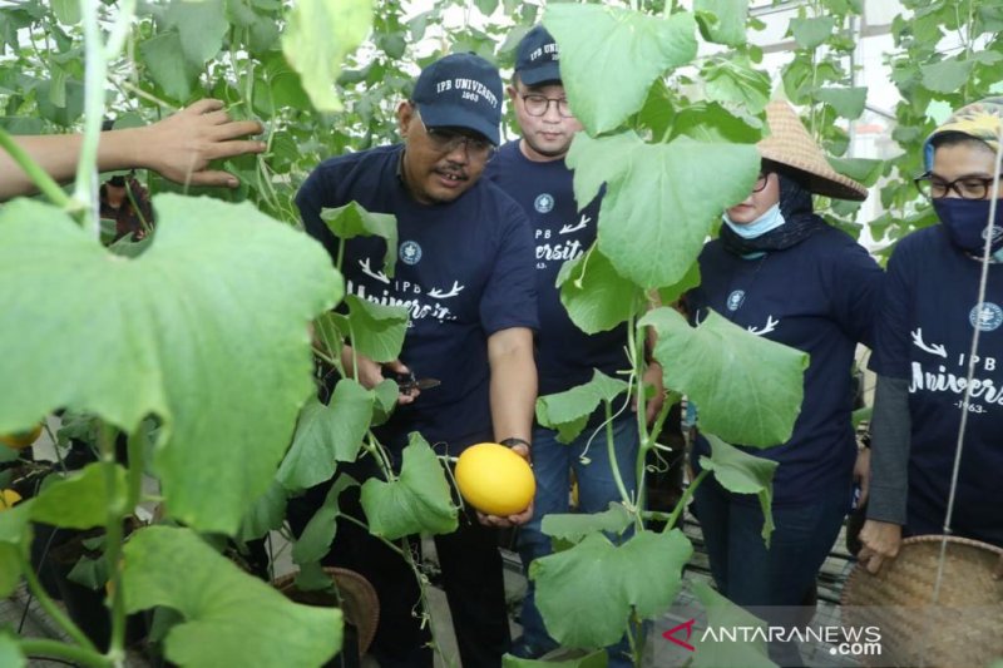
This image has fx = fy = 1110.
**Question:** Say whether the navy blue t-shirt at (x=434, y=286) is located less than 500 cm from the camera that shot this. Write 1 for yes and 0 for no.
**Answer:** 1

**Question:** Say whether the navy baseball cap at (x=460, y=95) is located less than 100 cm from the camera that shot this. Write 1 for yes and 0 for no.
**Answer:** 0

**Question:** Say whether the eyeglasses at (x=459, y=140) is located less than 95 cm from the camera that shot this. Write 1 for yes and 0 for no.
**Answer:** 0

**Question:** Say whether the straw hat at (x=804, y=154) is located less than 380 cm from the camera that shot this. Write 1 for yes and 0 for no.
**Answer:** 1

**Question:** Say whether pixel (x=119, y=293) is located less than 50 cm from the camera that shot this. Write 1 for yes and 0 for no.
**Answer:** 0

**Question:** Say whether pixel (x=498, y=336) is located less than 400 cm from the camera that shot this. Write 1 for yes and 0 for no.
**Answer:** 1

